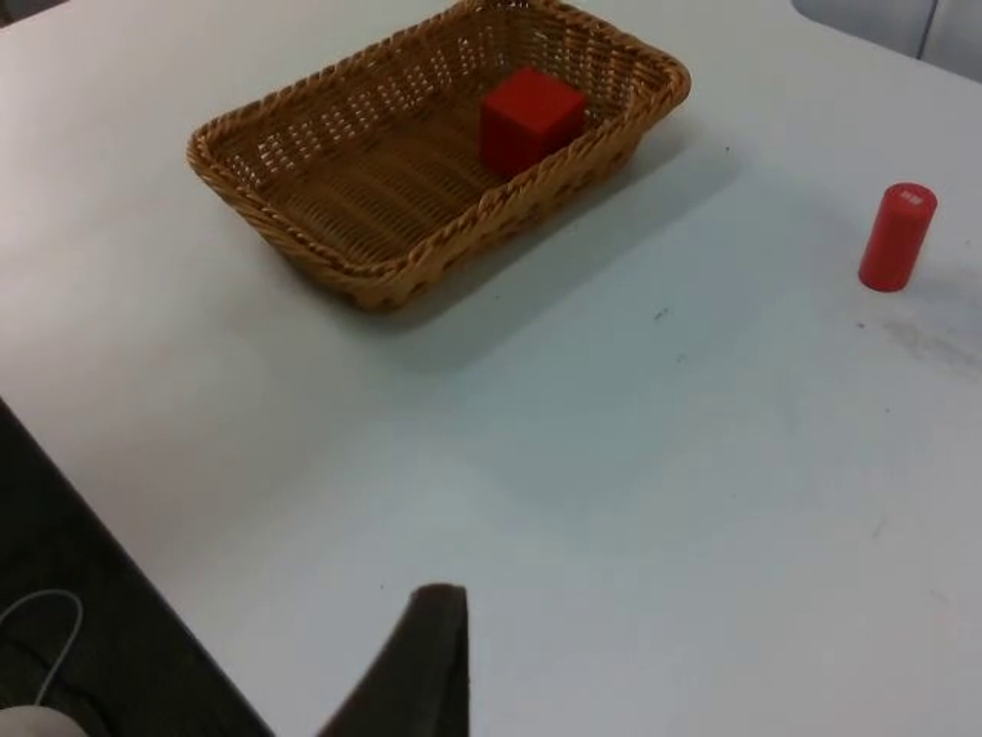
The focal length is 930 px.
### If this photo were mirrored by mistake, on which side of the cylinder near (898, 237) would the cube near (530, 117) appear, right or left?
right

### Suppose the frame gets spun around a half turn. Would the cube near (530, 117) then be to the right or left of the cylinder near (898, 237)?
right

